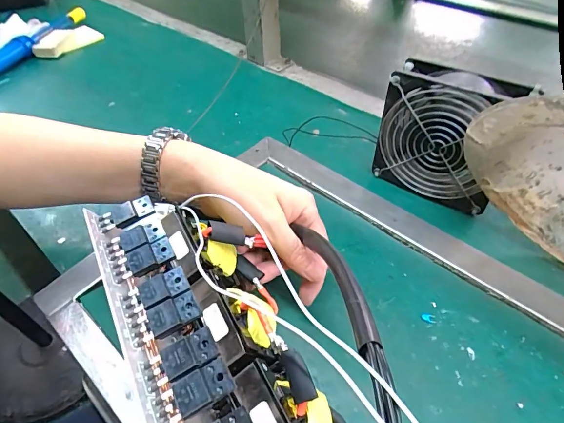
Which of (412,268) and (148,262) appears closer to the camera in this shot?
(148,262)

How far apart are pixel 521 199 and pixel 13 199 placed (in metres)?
0.421

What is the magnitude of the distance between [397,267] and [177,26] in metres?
0.656

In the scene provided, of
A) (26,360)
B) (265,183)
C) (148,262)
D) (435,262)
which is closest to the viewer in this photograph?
(148,262)

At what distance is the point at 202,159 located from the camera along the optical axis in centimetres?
26.9

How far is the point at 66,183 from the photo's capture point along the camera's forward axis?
284 mm

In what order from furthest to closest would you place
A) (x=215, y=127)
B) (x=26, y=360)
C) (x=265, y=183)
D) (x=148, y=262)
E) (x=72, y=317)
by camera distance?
(x=26, y=360) > (x=215, y=127) > (x=72, y=317) > (x=265, y=183) > (x=148, y=262)

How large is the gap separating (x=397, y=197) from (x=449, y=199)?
52mm

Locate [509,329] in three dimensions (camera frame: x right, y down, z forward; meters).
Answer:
(0.182, 0.095, 0.294)

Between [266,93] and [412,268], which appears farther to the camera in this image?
[266,93]

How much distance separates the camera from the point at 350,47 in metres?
0.666

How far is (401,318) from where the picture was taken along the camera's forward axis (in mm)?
304

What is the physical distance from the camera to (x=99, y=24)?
73.7 centimetres

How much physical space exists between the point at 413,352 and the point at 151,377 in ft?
0.670

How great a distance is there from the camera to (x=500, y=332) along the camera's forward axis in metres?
0.294

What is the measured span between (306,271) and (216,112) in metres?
0.314

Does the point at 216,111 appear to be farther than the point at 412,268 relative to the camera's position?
Yes

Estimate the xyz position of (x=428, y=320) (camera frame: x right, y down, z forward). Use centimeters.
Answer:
(12.0, 8.9, 30.1)

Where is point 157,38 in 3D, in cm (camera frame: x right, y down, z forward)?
(-23.7, -33.0, 70.3)

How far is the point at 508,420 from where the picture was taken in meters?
0.251

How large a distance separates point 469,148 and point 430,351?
16.1cm

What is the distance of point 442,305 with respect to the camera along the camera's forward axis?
1.018 ft

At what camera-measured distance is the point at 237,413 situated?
14.9 cm
